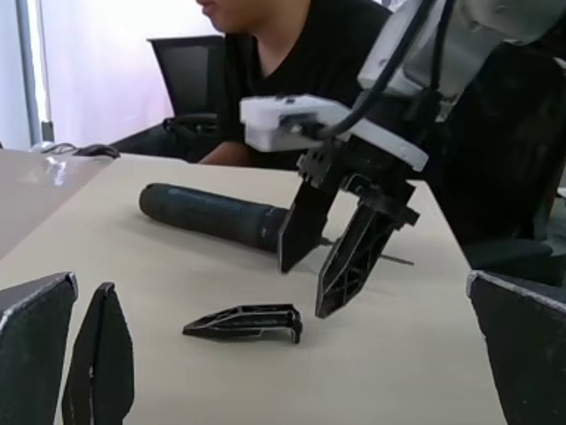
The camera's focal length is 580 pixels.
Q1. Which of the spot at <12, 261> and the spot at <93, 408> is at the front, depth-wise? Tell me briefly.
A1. The spot at <93, 408>, by the look of it.

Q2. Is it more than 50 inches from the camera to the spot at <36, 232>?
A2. no

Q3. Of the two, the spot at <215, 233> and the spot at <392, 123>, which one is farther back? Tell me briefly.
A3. The spot at <215, 233> is farther.

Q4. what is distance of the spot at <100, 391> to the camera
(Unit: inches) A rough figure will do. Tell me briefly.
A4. The spot at <100, 391> sits about 7 inches away.

